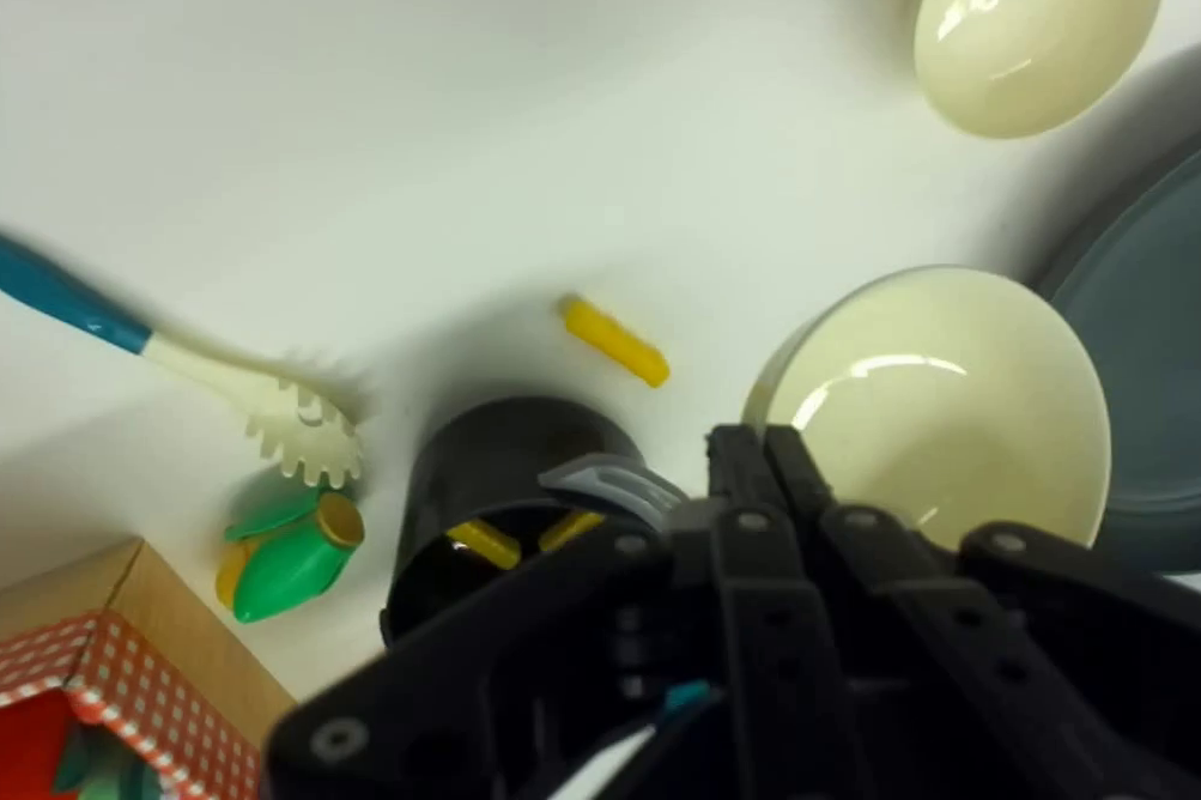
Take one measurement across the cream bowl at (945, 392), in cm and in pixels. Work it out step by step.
True span: about 7.3 cm
Opposite edges: (800, 335), (1110, 472)
Apparent span = sqrt((1110 - 800)^2 + (472 - 335)^2) = 339 px
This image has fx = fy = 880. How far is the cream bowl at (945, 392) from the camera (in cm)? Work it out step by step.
Depth = focal length * true span / apparent span = 880 * 7.3 / 339 = 18.9 cm
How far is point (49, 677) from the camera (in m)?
0.311
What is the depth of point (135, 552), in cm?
39.4
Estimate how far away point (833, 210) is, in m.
0.354
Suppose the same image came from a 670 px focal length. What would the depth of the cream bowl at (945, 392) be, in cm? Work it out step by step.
Depth = focal length * true span / apparent span = 670 * 7.3 / 339 = 14.4 cm
